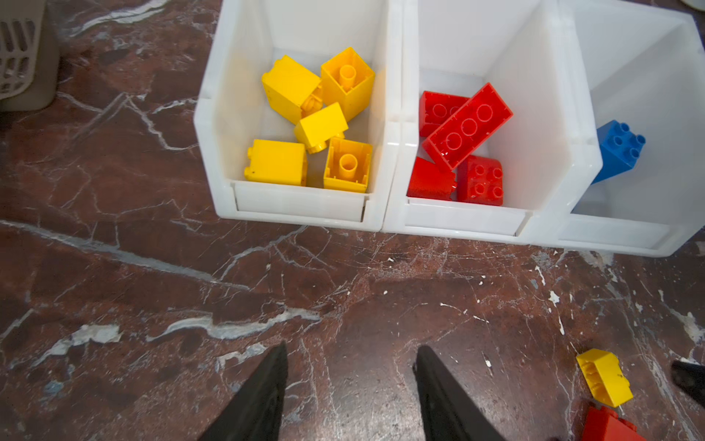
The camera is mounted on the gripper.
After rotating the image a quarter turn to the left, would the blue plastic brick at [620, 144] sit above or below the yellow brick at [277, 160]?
above
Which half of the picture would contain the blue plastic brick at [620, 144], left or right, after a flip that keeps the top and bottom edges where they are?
left
